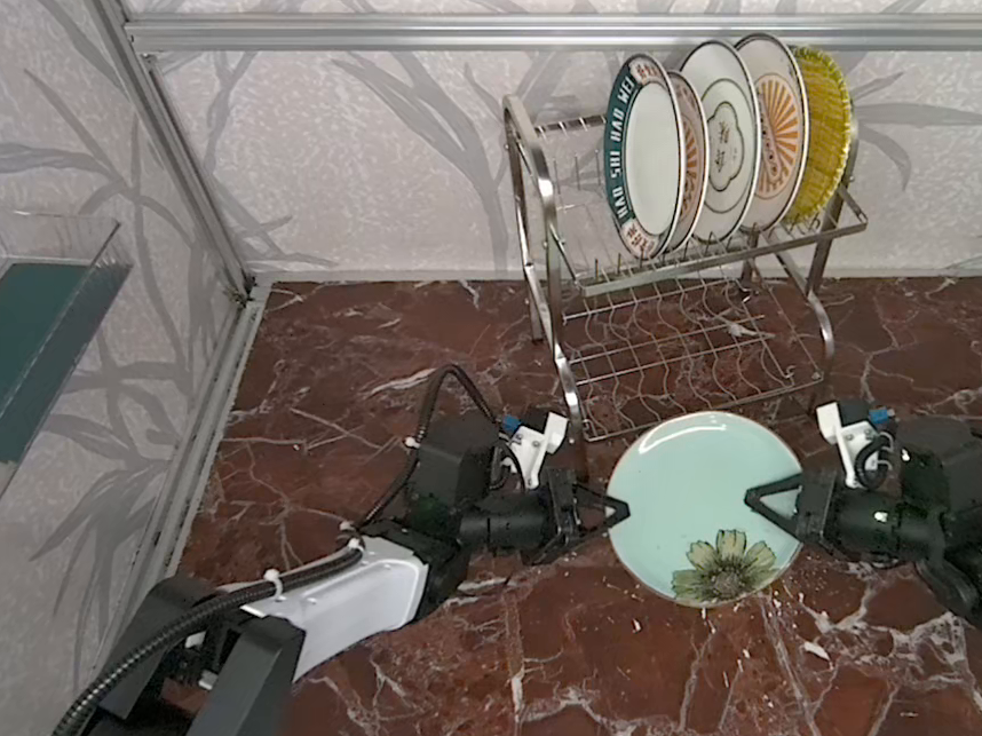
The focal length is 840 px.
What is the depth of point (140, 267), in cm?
104.3
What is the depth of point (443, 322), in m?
1.197
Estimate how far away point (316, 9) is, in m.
0.965
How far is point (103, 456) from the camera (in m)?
0.964
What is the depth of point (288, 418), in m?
1.078
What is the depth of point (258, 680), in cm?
45.3
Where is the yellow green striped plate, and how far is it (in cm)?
(825, 102), 85.0 cm
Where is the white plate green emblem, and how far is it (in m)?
(725, 80), 0.842 m
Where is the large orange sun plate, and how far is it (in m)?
(776, 84), 0.845 m
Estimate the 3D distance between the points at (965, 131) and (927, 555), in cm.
66.0
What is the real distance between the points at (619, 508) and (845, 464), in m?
0.223
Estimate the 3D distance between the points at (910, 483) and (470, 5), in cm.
70.4
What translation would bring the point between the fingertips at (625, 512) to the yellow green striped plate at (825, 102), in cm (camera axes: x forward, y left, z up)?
0.6, -20.2, 41.2
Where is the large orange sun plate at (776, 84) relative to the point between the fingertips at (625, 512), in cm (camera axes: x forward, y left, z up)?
0.1, -15.2, 42.9
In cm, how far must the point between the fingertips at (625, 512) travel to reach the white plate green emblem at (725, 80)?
44.3
